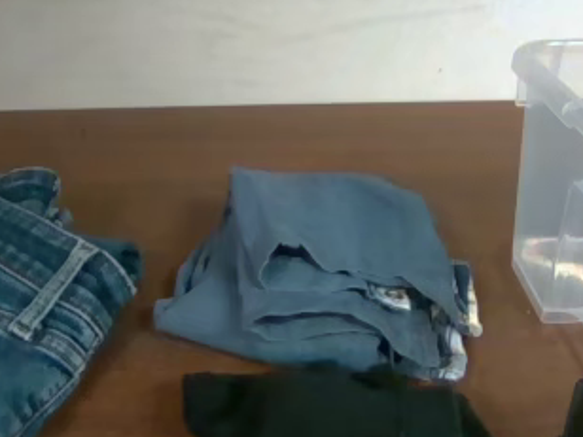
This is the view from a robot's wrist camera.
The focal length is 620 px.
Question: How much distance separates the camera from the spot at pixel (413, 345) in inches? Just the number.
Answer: 12.5

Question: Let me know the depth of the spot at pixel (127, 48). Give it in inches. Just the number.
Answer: 23.3

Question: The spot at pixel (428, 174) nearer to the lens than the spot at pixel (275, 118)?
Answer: yes

